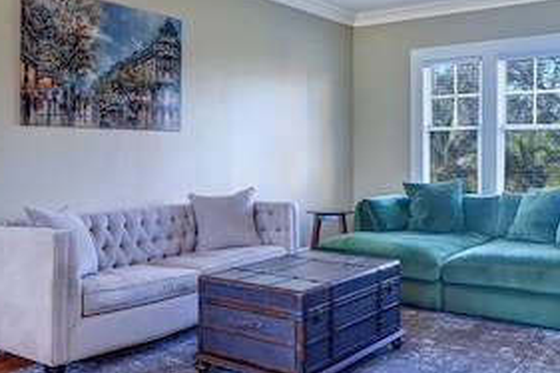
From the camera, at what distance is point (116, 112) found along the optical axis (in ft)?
13.9

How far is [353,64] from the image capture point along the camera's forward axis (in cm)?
692

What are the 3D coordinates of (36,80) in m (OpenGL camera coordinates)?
(-1.51, 0.66, -3.74)

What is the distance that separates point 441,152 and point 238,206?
2640 mm

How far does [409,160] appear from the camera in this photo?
21.5 ft

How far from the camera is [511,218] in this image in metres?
5.17

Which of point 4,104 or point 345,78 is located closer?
point 4,104

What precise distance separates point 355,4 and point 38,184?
156 inches

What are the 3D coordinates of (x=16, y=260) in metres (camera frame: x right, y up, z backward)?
(-1.38, -0.38, -3.19)

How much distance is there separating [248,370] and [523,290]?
6.98ft

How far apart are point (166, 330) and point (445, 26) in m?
4.30

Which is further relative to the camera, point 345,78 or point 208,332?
point 345,78

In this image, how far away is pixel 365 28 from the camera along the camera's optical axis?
22.4ft

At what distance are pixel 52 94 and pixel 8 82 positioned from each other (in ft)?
0.97

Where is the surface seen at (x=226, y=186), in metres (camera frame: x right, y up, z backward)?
(-0.47, 0.01, -5.28)

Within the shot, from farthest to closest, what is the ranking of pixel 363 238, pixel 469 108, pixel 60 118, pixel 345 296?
pixel 469 108 → pixel 363 238 → pixel 60 118 → pixel 345 296

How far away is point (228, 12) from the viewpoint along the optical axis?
5.23m

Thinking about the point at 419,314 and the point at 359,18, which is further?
the point at 359,18

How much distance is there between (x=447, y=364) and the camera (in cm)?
344

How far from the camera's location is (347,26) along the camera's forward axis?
6821mm

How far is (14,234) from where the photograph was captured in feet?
10.5

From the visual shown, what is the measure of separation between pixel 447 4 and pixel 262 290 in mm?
4295

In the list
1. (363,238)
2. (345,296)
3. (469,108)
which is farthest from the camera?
(469,108)
